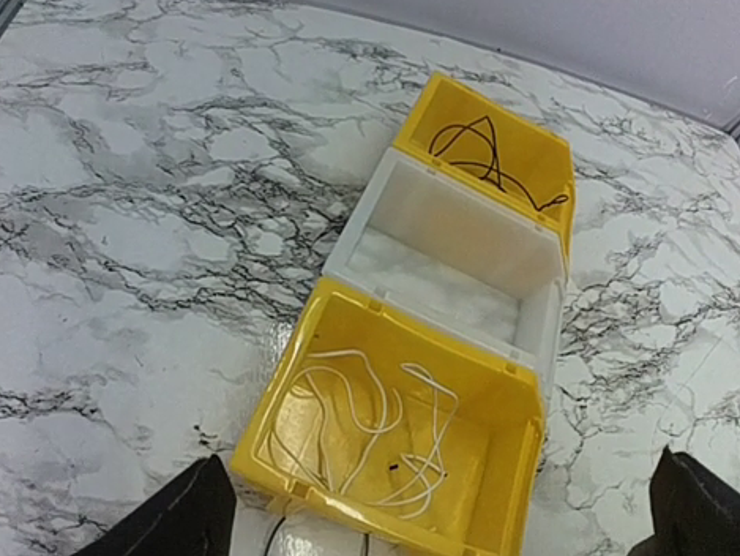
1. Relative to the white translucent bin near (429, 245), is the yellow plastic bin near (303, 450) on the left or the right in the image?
left
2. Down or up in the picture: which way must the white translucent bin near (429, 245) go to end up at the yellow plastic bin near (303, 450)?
down
